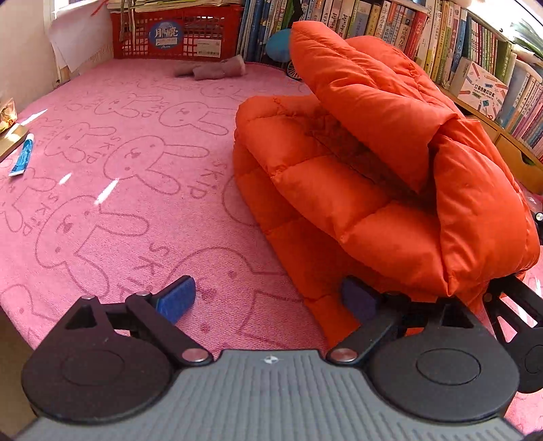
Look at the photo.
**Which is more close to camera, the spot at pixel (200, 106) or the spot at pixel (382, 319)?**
Of the two, the spot at pixel (200, 106) and the spot at pixel (382, 319), the one nearest the camera is the spot at pixel (382, 319).

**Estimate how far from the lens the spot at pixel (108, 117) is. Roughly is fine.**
Measured from the camera, the spot at pixel (108, 117) is 28cm away.

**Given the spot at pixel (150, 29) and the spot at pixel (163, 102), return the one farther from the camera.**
Depth comparison of the spot at pixel (150, 29) and the spot at pixel (163, 102): the farther is the spot at pixel (150, 29).

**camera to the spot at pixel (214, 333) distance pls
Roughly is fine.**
The camera depth at the spot at pixel (214, 333) is 14cm.

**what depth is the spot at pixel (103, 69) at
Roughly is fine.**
By my estimate, the spot at pixel (103, 69) is 43cm from the camera.

